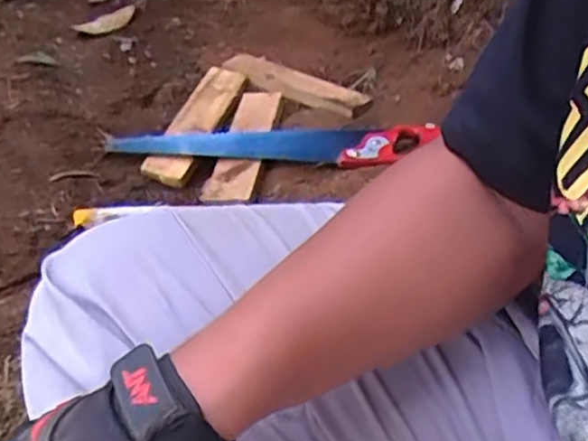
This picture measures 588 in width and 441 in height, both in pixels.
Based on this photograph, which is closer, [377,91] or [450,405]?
[450,405]

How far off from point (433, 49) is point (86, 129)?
535mm

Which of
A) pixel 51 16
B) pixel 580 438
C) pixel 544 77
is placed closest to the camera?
pixel 580 438

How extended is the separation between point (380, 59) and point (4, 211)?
600 mm

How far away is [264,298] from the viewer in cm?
35.2

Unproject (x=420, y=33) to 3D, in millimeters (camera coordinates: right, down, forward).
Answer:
(193, -285, 1069)

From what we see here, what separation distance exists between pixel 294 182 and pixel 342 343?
22.39 inches

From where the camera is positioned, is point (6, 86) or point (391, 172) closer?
point (391, 172)

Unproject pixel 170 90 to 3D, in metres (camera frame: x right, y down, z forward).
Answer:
(-0.194, -0.203, 1.100)

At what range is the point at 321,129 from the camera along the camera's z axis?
985mm

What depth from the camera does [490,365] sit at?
0.44 metres

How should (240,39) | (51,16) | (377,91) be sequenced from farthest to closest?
(51,16)
(240,39)
(377,91)

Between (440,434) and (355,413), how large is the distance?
0.06 metres

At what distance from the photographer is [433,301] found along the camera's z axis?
381mm

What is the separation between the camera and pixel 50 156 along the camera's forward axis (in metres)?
0.98

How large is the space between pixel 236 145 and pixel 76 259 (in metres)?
0.50

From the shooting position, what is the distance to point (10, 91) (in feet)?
3.65

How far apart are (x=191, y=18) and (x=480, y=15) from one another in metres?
0.51

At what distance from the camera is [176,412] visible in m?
0.30

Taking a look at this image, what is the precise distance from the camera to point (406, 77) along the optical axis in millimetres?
1056

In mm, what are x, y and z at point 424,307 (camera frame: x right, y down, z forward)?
(72, 48, 380)

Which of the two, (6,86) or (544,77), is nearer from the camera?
(544,77)

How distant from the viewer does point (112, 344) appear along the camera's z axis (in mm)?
421
